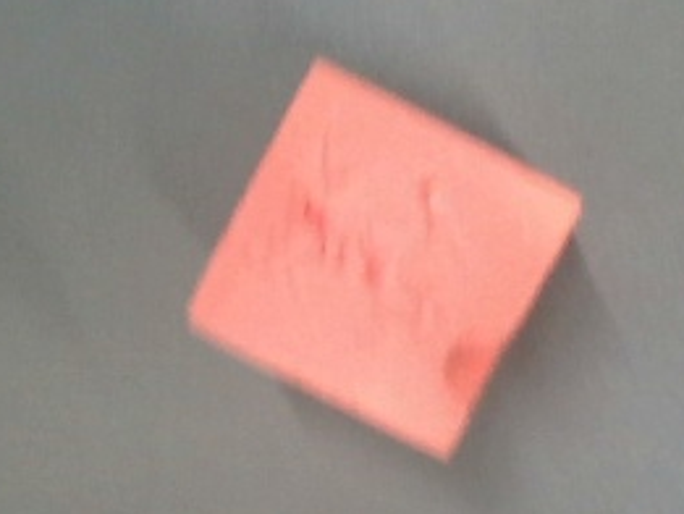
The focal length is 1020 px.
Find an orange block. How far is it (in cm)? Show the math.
Pixel: (389, 247)
Edge pixels: (246, 189), (516, 330)
Size in pixels = sqrt((516 - 246)^2 + (330 - 189)^2) = 305 px
Physical size ≈ 6.2 cm
Depth = focal length * physical size / size in pixels = 1020 * 6.2 / 305 = 20.7 cm
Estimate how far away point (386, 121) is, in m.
0.205
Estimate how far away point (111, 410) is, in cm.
27.2
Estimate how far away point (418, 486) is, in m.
0.270
